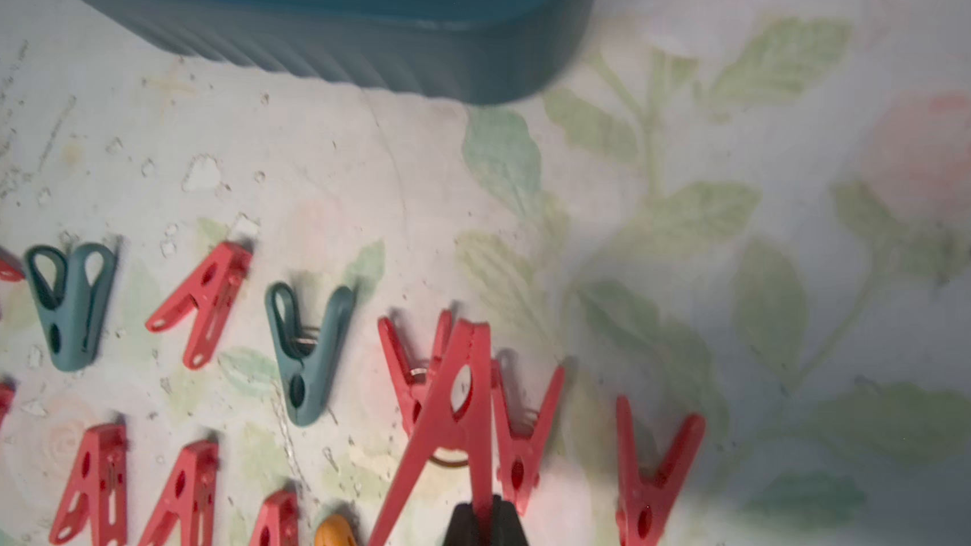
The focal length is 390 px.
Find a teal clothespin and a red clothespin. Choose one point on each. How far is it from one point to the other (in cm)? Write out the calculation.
Teal clothespin: pixel (72, 301), depth ≈ 18.1 cm
Red clothespin: pixel (205, 293), depth ≈ 17.4 cm
Difference in the image plane ≈ 6.8 cm
Depth difference = 18.1 - 17.4 = 0.7 cm
Total distance = √(difference in the image plane² + depth difference²) = √(6.8² + 0.7²) = 6.8 cm
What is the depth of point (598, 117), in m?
0.164
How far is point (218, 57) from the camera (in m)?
0.186
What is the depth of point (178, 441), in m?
0.186
